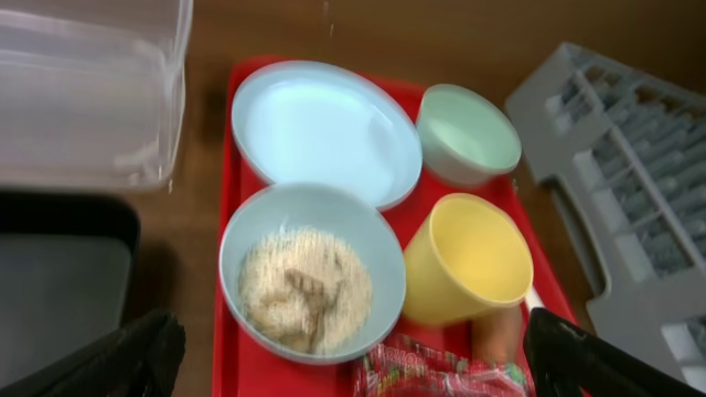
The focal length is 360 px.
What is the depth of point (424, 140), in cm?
36.0
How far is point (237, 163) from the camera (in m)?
0.297
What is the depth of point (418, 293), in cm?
23.9
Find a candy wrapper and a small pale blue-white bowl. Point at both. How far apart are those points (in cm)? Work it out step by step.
Candy wrapper: at (403, 368), depth: about 24.4 cm
Small pale blue-white bowl: at (288, 207), depth: about 26.3 cm
Gap in the image plane: about 13.7 cm
Depth gap = 26.3 - 24.4 = 1.9 cm
Total distance = sqrt(gap in the image plane^2 + depth gap^2) = sqrt(13.7^2 + 1.9^2) = 13.8 cm
